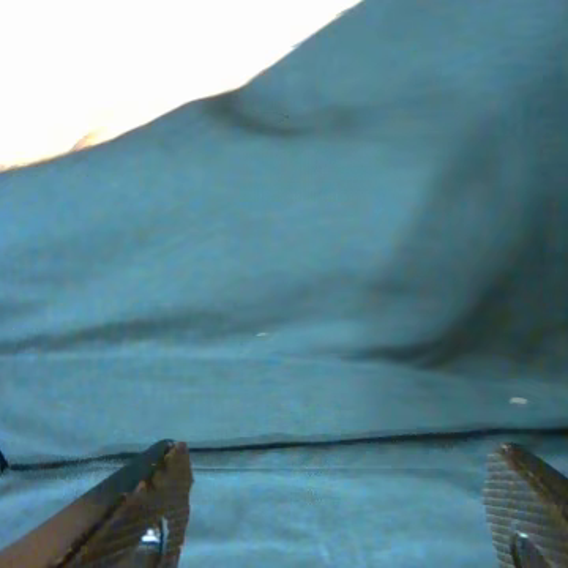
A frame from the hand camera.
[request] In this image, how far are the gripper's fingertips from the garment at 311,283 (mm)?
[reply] About 118 mm.
